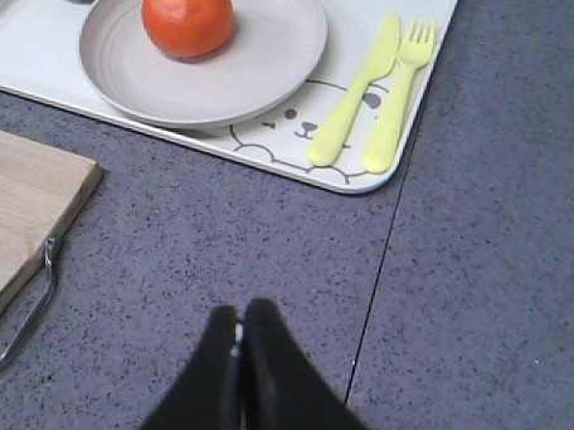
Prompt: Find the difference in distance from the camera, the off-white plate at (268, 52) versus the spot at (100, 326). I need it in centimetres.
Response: 12.4

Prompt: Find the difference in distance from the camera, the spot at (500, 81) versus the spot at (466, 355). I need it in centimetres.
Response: 11.7

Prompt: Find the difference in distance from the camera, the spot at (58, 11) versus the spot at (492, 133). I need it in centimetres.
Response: 7.4

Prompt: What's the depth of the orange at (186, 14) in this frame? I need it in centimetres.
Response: 45.2

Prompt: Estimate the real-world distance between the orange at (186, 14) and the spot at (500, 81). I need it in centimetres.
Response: 24.5

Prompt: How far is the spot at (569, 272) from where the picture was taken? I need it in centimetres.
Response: 40.0

